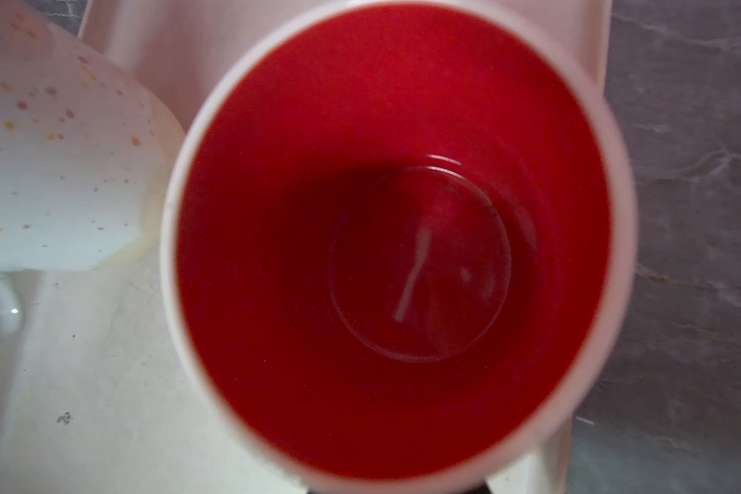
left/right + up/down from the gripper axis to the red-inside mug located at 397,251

Right 0.3 centimeters / up 3.0 centimeters

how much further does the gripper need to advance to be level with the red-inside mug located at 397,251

Approx. 5.0 centimeters

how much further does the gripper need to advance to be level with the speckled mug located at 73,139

Approx. 4.1 centimeters

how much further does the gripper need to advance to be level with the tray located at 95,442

Approx. 3.3 centimeters

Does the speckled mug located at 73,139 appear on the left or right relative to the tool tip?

Left

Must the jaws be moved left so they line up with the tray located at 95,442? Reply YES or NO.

YES

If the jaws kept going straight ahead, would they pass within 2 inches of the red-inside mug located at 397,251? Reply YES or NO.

YES

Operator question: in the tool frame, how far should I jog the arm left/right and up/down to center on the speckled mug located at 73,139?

Left 10.0 centimeters / up 7.3 centimeters

